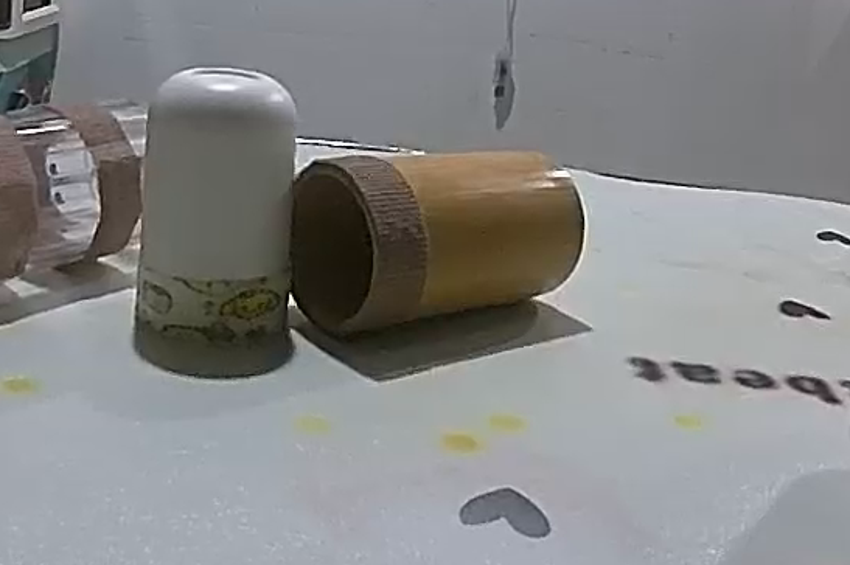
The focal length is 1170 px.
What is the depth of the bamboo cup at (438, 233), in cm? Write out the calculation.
True size ≈ 6.9 cm
Endpoints: (438, 154), (438, 320)
Size in pixels = 320 − 154 = 166 px
Distance = focal length × true size / size in pixels = 1170 × 6.9 / 166 = 48.6 cm
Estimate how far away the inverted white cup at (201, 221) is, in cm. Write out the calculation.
True size ≈ 6.0 cm
Endpoints: (140, 220), (290, 224)
Size in pixels = √((290 − 140)² + (224 − 220)²) = 150 px
Distance = focal length × true size / size in pixels = 1170 × 6.0 / 150 = 46.8 cm
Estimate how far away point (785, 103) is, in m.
1.302
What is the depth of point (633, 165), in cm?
135.4
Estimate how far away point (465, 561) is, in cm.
32.9
